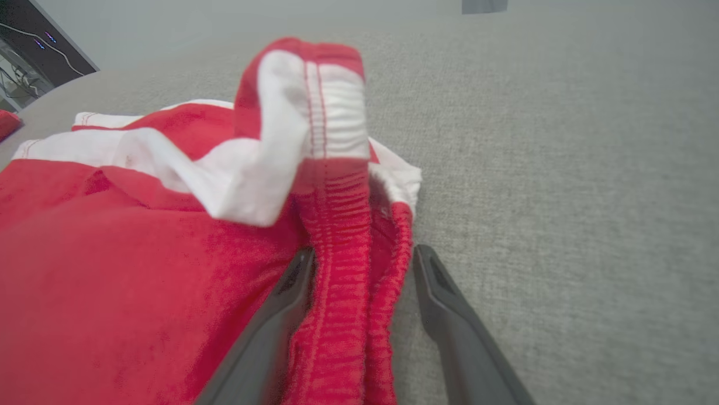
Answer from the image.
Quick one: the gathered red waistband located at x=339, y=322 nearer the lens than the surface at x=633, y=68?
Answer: Yes.
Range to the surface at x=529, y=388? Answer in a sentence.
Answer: From the viewpoint of this photo, the surface at x=529, y=388 is 66 mm away.
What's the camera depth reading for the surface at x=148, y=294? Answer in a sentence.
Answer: The camera's distance to the surface at x=148, y=294 comes out to 87 mm.
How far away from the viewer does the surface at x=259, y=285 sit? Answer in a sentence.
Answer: The camera is separated from the surface at x=259, y=285 by 90 mm.
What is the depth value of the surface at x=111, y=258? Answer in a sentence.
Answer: In this image, the depth of the surface at x=111, y=258 is roughly 95 mm.
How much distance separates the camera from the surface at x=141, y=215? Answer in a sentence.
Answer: The surface at x=141, y=215 appears at a camera distance of 106 mm.
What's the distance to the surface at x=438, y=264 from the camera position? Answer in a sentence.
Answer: The distance from the camera to the surface at x=438, y=264 is 89 mm.
